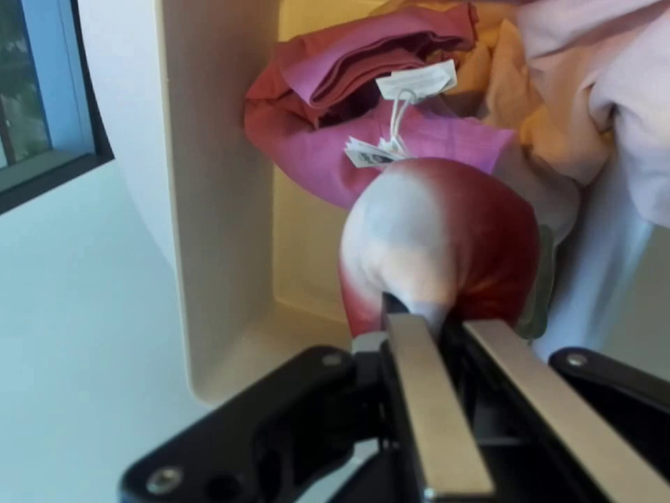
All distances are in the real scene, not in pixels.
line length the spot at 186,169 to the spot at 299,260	211 millimetres
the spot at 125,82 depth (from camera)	509 millimetres
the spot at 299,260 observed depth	558 millimetres
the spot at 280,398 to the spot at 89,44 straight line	536 millimetres
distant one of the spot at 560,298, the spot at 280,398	the spot at 560,298
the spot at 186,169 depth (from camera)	370 millimetres
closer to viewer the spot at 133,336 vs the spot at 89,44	the spot at 89,44
